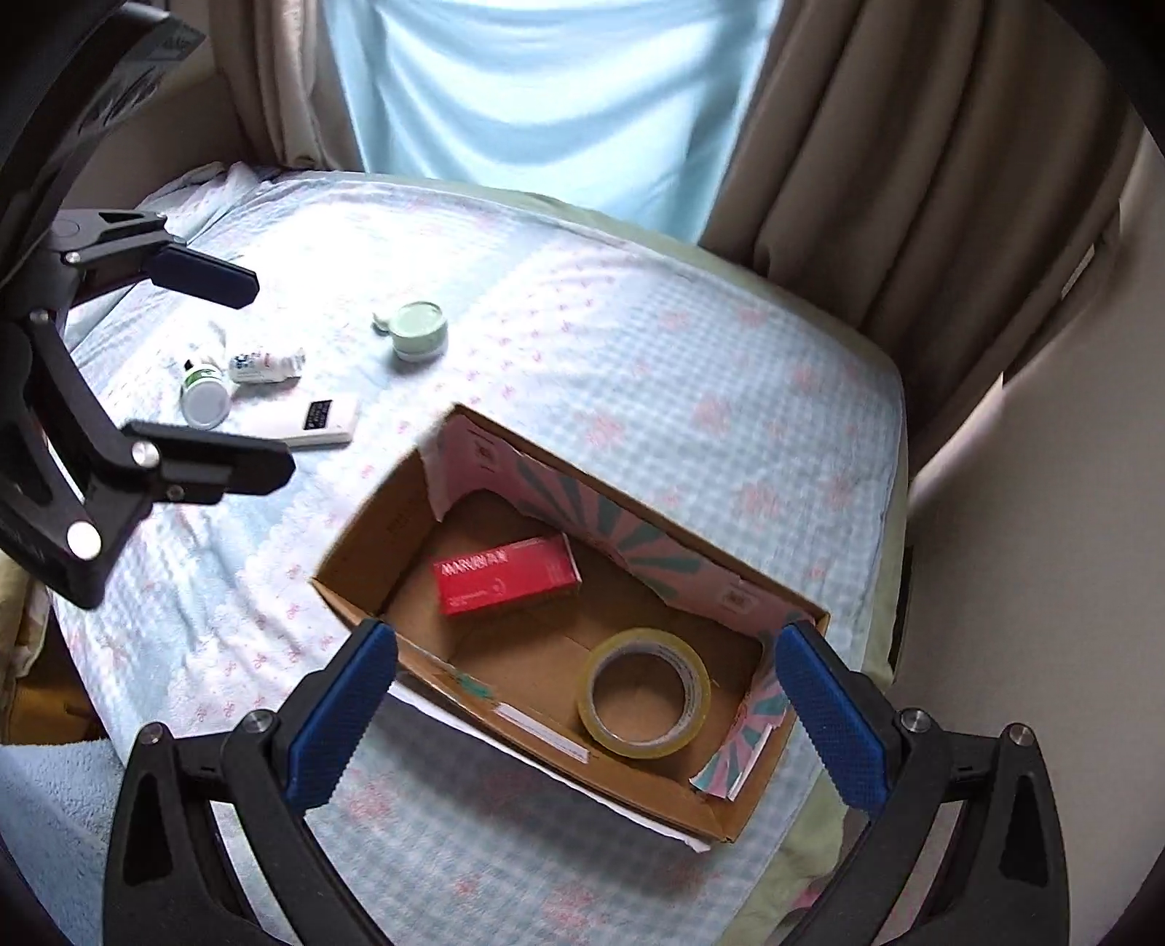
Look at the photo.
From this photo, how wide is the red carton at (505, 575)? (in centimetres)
4.4
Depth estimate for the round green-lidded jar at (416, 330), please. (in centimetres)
44.7
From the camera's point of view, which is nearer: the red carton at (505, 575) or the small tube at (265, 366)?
red carton
